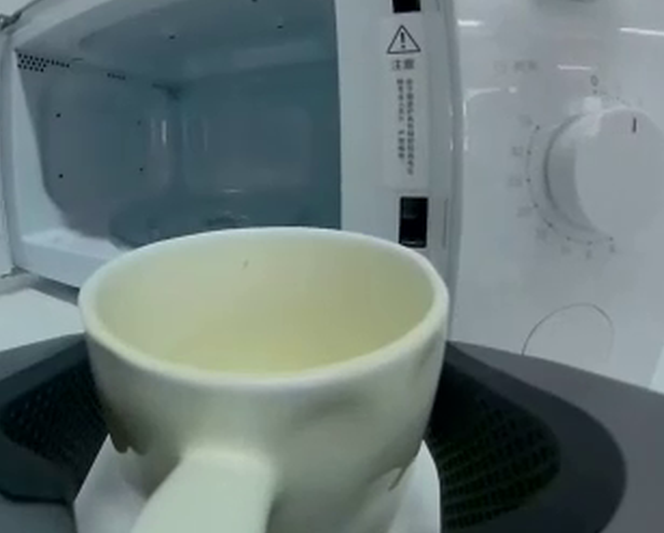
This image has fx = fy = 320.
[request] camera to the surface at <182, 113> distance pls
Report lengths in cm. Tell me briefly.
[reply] 37.9 cm, roughly.
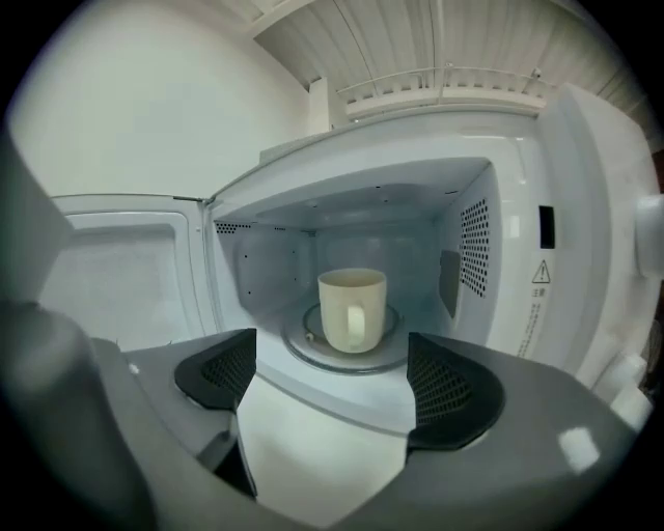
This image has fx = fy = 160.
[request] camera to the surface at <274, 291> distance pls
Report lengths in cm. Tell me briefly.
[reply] 28.2 cm, roughly.
